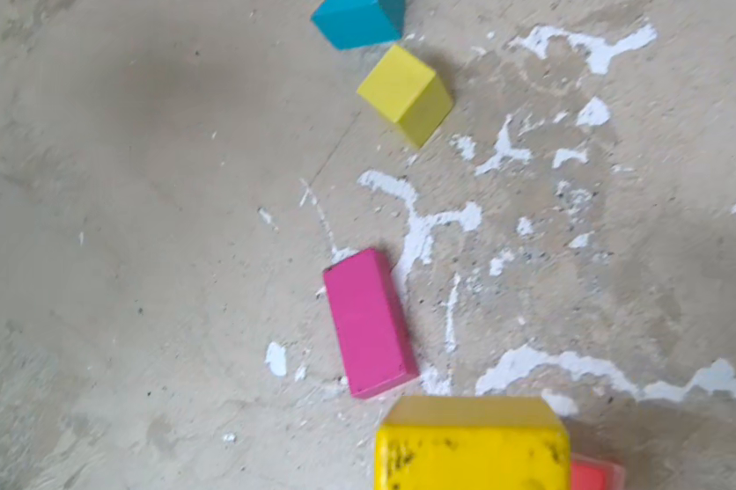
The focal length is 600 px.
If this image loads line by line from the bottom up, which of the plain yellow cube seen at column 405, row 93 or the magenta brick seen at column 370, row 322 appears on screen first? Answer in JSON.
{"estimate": "the magenta brick"}
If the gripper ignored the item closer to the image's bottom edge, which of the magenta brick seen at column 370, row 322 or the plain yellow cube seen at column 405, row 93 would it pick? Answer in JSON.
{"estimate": "the plain yellow cube"}
